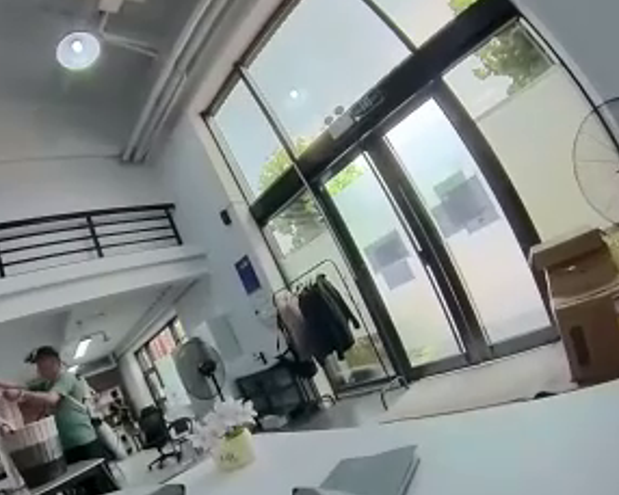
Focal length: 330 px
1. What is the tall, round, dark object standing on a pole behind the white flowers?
A fan
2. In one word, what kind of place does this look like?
Office
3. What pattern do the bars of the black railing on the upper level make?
Horizontal lines
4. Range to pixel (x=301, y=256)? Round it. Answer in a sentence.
The distance from the camera to pixel (x=301, y=256) is 4.0 meters.
